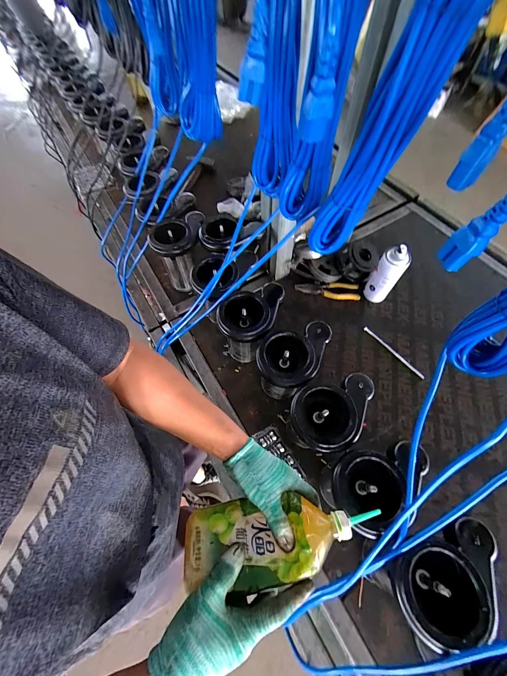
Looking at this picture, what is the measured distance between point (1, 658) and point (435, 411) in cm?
76.5

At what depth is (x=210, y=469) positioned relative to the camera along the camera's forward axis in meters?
1.190

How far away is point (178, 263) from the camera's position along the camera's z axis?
2.345ft

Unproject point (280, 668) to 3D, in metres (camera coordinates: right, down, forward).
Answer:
(0.097, 1.203, 0.935)

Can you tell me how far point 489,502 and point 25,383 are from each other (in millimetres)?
808

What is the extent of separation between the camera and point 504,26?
21.9 cm

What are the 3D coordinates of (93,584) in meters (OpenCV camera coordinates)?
(-0.175, 0.269, 0.280)

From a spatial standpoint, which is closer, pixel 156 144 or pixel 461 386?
pixel 461 386

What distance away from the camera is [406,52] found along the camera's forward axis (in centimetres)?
20.9

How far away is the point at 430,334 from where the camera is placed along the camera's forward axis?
28.05 inches

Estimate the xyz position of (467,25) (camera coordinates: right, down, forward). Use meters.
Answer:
(0.156, -0.229, 0.188)

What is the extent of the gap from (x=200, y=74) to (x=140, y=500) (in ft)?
2.276

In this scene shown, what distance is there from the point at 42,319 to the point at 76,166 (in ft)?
3.736

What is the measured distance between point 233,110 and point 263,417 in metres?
1.343

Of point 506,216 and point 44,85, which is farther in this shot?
point 44,85

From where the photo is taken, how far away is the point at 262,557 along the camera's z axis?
1.054 feet

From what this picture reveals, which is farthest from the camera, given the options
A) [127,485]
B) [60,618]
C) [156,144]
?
[156,144]

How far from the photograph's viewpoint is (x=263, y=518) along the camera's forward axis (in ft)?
1.142

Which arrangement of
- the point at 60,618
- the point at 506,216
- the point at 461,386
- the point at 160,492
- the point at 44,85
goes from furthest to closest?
the point at 44,85 > the point at 461,386 > the point at 160,492 > the point at 60,618 > the point at 506,216

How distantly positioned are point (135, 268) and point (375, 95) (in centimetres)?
73.6

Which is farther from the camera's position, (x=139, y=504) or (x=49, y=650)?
(x=139, y=504)

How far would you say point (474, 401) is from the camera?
0.627m

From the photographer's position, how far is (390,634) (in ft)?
1.462
